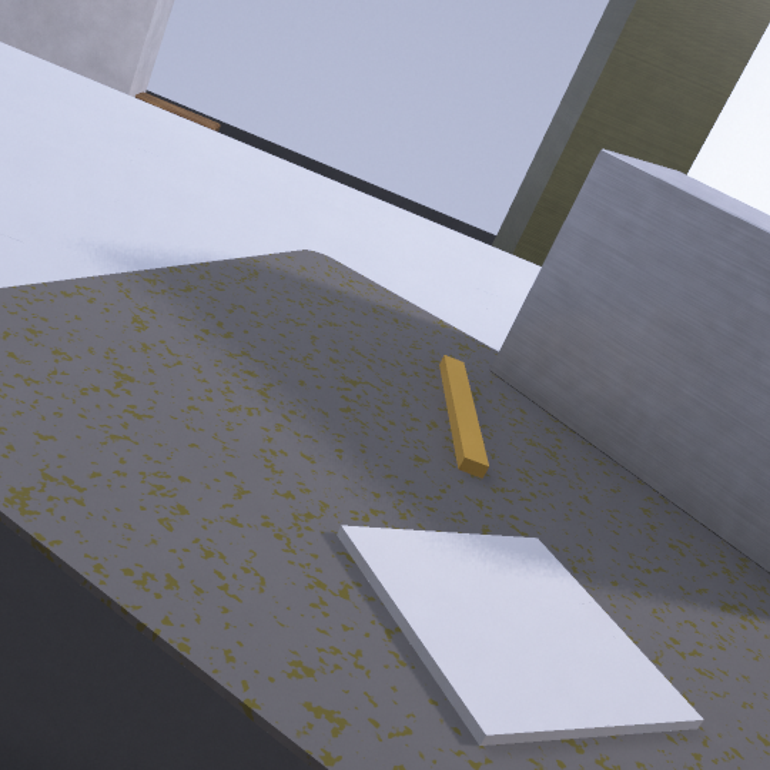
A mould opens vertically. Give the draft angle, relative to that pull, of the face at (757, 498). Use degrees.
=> 0°
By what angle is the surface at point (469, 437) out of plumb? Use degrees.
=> 90°
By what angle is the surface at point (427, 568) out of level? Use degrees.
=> 0°
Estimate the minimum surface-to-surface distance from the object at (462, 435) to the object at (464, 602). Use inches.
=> 1.8 in
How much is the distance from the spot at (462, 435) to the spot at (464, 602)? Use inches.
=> 5.1 in
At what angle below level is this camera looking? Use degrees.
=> 21°
